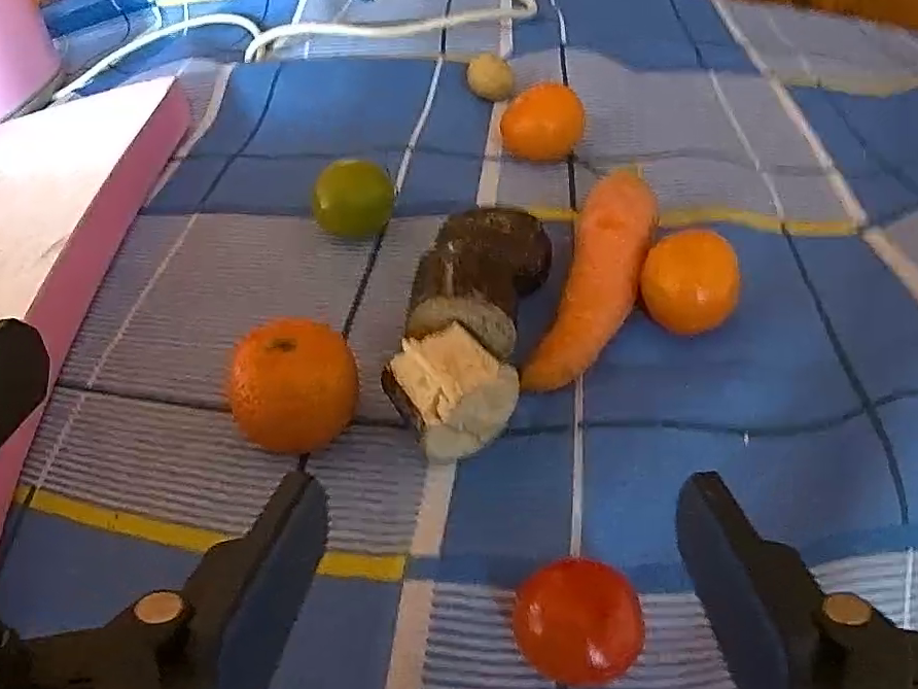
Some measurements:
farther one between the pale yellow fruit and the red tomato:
pale yellow fruit
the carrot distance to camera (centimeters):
22
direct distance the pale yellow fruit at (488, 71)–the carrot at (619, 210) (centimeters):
15
